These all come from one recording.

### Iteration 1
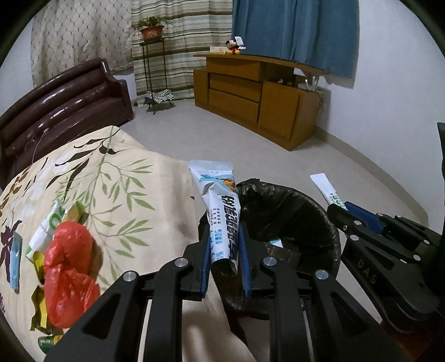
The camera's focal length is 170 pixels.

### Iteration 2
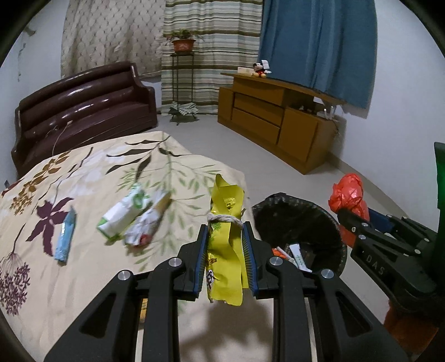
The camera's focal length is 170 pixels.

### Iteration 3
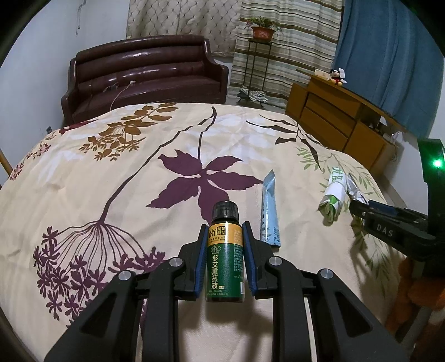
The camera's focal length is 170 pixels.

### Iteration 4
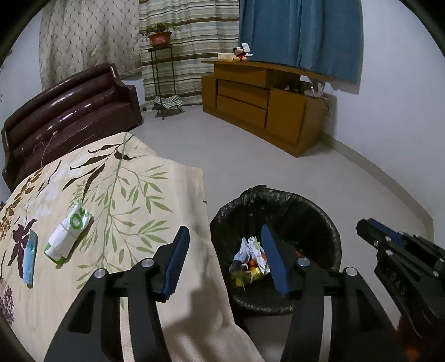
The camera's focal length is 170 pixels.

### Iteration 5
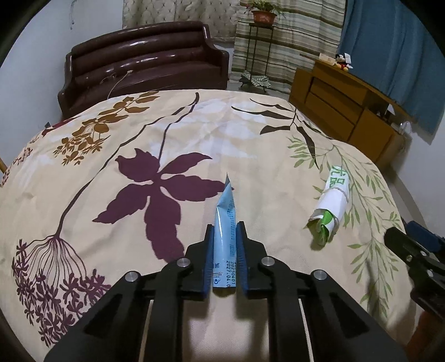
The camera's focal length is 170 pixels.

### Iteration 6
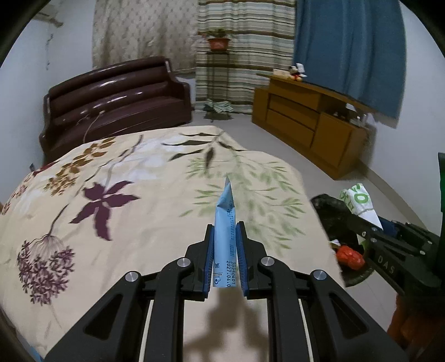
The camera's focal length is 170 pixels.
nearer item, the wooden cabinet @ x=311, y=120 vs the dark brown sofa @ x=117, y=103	The wooden cabinet
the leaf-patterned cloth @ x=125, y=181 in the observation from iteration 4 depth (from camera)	0.2 metres
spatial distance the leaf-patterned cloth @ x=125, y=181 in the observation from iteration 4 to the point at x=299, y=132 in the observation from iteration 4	1.2 metres
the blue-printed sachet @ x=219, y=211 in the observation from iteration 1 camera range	0.1 metres
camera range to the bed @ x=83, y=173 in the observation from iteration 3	0.2 metres
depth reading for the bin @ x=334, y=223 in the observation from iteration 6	0.4 metres
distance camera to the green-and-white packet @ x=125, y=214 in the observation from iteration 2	0.2 metres
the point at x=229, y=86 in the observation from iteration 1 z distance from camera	1.4 metres
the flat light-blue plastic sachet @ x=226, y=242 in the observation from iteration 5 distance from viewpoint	0.1 metres
